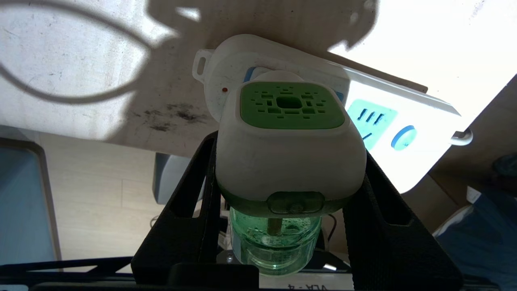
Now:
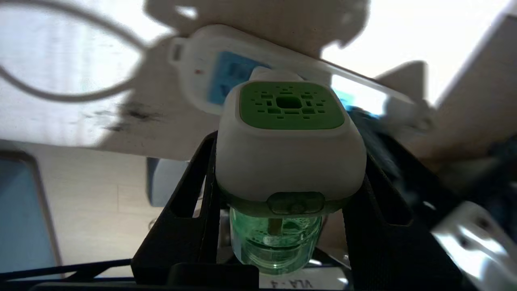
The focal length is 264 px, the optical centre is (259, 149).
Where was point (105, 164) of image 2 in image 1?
[111, 158]
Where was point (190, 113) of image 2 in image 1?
hidden
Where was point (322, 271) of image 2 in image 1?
[337, 277]
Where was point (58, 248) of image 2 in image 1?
[58, 240]
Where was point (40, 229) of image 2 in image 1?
[42, 221]
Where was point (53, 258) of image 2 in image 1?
[53, 252]
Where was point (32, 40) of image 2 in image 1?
[94, 38]
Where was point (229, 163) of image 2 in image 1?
on the gripper
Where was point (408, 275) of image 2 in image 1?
on the gripper
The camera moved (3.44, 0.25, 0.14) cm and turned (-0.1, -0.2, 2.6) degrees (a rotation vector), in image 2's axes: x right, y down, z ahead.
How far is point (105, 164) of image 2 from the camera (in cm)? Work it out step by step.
Same point in image 1: (111, 158)
Lens distortion: small
With the camera's turn undone = (111, 158) rotated by (0.1, 0.2, -2.6) degrees = (113, 164)
Parallax in x = 113 - 105 = 8 px, too small to triangulate
Estimated depth ≈ 113.0 cm
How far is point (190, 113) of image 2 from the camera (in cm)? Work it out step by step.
Same point in image 1: hidden, so can't triangulate
Estimated depth ≈ 19.7 cm
